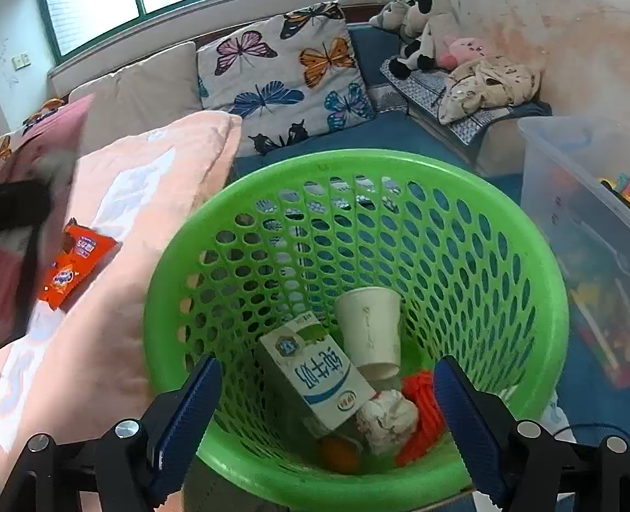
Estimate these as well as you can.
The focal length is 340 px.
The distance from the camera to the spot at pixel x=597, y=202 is 325 mm.
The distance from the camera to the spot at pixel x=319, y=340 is 312 mm.
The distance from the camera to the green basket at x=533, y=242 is 194 mm.
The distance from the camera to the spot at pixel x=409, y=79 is 1036 mm.
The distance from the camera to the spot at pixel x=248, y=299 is 300 mm.
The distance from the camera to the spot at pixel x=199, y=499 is 137 mm.
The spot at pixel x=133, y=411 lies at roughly 151 mm from the camera.
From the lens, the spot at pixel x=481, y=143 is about 736 mm away.
